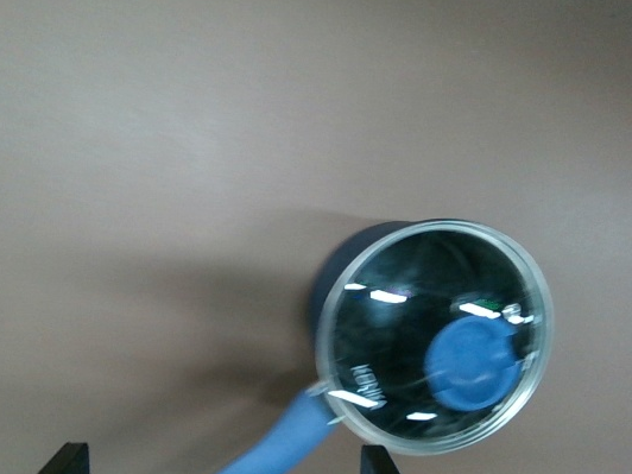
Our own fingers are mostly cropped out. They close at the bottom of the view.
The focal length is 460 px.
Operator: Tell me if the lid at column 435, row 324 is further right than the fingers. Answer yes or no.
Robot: Yes.
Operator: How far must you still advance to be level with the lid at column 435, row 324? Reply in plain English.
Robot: Only counting the approach direction, the lid at column 435, row 324 is forward of the fingertip plane by 0.133 m.
